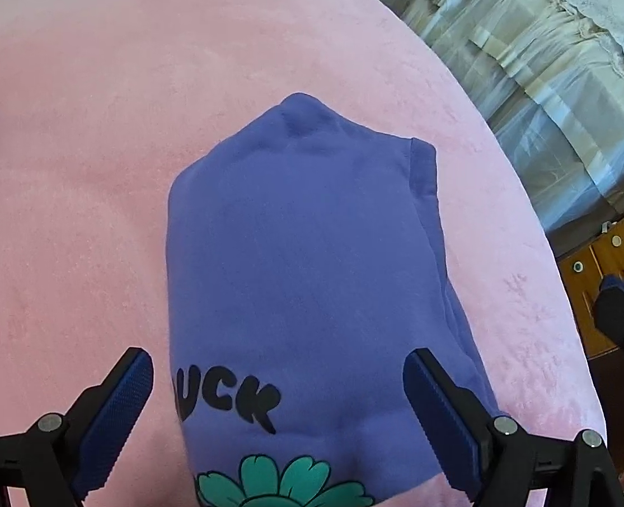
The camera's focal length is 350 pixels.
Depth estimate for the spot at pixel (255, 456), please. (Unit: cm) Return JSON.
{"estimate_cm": 16.4}
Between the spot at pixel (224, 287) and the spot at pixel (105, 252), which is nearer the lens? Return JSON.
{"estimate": "spot at pixel (224, 287)"}
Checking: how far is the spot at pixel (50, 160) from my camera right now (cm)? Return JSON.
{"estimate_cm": 27.4}
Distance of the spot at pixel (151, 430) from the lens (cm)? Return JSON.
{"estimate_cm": 20.2}
